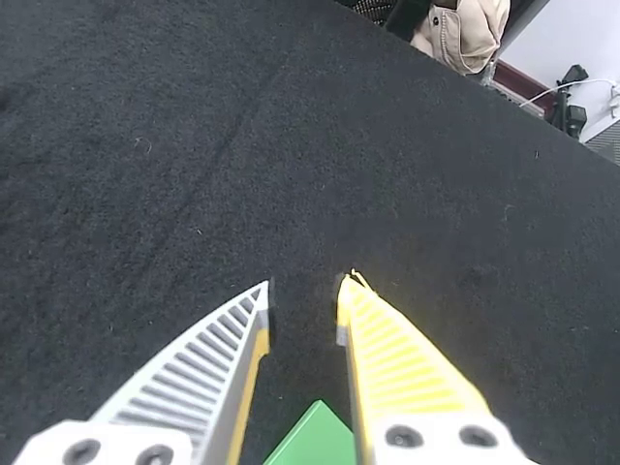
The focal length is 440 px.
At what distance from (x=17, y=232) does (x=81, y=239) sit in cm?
2.5

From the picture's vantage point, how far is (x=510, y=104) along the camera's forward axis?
0.340 m

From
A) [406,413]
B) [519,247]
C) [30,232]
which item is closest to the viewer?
[406,413]

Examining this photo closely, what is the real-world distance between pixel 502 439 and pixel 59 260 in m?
0.178

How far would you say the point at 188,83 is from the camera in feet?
0.824

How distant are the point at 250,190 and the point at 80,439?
17.0 centimetres

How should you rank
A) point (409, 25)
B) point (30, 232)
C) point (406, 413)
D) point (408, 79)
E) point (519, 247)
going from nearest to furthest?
1. point (406, 413)
2. point (30, 232)
3. point (519, 247)
4. point (408, 79)
5. point (409, 25)

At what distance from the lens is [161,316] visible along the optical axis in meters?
0.191

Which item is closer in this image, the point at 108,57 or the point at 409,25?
the point at 108,57

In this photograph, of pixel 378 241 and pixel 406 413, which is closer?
pixel 406 413

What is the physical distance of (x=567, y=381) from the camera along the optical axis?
0.244 meters

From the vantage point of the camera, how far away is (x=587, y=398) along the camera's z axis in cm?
24.3

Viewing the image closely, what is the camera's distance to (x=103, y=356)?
0.177 meters

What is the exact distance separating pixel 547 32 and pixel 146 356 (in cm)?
144.3

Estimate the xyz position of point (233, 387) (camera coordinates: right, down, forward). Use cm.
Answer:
(-1.4, 3.5, 9.5)

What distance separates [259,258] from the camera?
0.712 feet

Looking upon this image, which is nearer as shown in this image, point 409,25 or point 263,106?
point 263,106

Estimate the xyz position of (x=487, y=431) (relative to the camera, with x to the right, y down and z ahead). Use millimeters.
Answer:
(32, 35, 75)

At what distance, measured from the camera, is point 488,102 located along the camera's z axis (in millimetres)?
333

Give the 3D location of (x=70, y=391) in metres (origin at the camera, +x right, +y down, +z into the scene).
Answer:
(-0.087, 0.063, 0.168)

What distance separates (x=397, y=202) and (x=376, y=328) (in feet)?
0.520

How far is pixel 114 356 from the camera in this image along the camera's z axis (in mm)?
178

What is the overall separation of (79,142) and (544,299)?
0.890 feet
